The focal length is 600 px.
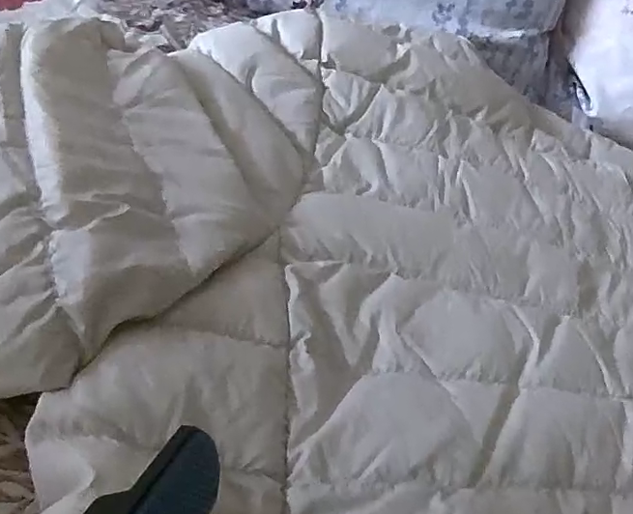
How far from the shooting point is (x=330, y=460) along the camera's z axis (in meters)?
0.161

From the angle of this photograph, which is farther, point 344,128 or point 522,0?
point 522,0

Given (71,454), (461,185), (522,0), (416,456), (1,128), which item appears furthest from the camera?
(522,0)

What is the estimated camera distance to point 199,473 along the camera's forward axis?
0.346 ft

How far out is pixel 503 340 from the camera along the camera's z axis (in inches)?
8.09

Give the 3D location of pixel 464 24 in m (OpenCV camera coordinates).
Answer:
(0.091, -0.153, 0.359)

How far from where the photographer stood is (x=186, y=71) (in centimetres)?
25.8

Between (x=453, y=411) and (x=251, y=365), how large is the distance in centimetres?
6.4

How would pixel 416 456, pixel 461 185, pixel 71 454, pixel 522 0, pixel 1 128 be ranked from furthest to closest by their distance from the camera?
1. pixel 522 0
2. pixel 461 185
3. pixel 1 128
4. pixel 416 456
5. pixel 71 454

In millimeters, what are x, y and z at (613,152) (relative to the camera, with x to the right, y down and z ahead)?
(197, -72, 359)

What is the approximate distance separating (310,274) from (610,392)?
0.121m

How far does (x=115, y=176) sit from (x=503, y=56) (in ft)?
0.932

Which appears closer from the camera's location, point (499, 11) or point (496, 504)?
point (496, 504)

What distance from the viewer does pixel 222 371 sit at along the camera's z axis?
0.171 metres

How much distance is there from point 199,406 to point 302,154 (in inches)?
5.02

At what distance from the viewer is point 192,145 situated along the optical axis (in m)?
0.220

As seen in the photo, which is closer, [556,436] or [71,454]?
[71,454]

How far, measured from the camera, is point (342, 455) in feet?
0.532

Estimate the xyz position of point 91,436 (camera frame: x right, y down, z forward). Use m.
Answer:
(-0.060, 0.045, 0.141)

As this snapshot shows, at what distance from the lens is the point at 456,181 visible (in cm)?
27.0

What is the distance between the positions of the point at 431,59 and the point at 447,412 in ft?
0.686

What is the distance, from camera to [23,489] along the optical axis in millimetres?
139
